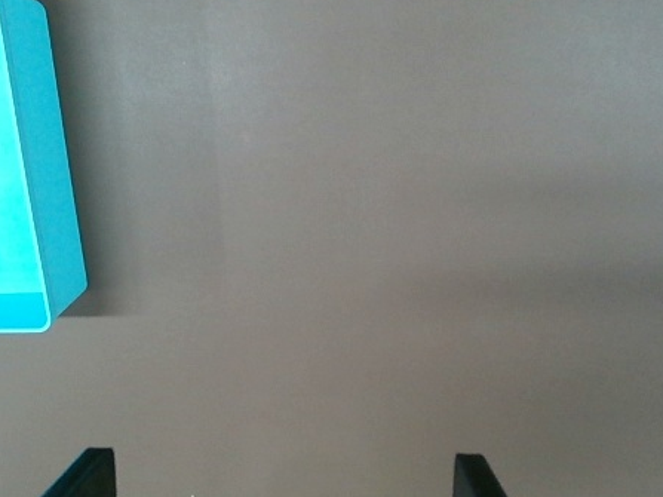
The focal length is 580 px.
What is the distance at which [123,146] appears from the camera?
0.598 metres

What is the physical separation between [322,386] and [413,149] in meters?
0.280

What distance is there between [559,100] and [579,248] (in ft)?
0.501

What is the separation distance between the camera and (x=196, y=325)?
0.639 metres

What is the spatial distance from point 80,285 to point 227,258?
0.541 ft

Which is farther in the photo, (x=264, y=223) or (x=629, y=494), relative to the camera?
(x=629, y=494)

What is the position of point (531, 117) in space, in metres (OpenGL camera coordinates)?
(0.198, 0.129, -0.575)

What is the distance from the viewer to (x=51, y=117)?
56.8 cm

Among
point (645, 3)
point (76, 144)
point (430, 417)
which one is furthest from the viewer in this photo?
point (430, 417)

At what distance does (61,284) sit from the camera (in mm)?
582

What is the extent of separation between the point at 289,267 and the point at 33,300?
0.282 metres

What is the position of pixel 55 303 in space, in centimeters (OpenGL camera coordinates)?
(-27.6, -5.5, -56.5)

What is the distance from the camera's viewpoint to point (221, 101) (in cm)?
58.4

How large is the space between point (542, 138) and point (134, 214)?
42.9 centimetres

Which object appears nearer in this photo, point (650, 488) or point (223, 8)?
point (223, 8)

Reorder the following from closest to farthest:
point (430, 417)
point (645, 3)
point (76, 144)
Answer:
point (645, 3) → point (76, 144) → point (430, 417)

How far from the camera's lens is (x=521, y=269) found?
1.999 ft

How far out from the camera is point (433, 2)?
555 millimetres

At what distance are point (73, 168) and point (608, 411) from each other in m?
0.645

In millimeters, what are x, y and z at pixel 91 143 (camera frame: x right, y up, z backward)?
(-251, 110, -599)

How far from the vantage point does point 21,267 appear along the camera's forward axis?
25.04 inches

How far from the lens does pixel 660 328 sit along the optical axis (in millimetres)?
617

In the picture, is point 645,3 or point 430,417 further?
point 430,417
